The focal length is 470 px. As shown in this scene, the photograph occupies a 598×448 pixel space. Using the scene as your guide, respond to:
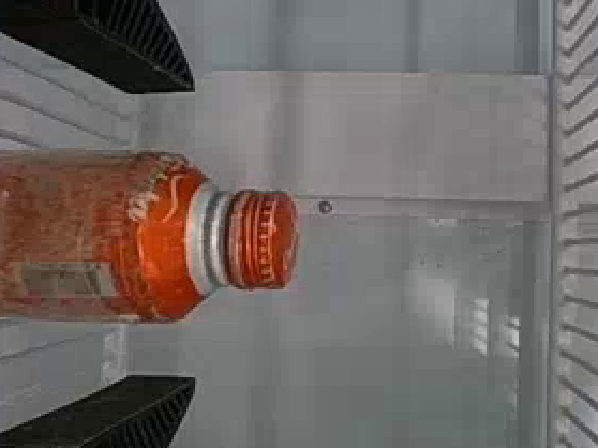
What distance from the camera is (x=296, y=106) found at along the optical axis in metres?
0.317

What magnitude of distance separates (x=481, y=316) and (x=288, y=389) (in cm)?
13.9

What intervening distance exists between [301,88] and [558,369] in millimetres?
244

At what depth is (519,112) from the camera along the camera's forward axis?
0.288m

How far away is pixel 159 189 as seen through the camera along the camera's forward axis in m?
0.162

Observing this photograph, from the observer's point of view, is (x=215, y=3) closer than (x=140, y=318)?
No

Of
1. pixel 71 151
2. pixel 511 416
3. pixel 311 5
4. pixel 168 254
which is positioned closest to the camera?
pixel 168 254

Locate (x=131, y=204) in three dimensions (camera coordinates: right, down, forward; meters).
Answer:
(-0.053, -0.006, 0.158)

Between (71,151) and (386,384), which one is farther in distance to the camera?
(386,384)

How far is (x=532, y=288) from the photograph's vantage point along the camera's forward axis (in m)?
0.289

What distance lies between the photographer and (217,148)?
0.325 m

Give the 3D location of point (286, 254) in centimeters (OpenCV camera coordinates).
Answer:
(-0.4, 1.1, 16.9)

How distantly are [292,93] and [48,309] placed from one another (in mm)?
204

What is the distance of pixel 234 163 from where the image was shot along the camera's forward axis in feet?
1.059

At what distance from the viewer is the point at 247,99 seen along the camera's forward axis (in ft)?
1.060

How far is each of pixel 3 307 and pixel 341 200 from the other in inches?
7.70

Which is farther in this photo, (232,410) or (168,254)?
(232,410)

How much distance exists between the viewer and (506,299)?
292 mm

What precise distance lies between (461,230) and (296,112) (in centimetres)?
13.6

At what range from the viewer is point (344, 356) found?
31.2 cm

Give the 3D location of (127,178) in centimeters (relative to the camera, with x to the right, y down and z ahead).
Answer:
(-5.6, -1.5, 16.3)

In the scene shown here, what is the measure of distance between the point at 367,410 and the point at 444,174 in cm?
16.5

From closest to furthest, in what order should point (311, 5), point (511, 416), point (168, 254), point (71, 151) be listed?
point (168, 254) → point (71, 151) → point (511, 416) → point (311, 5)
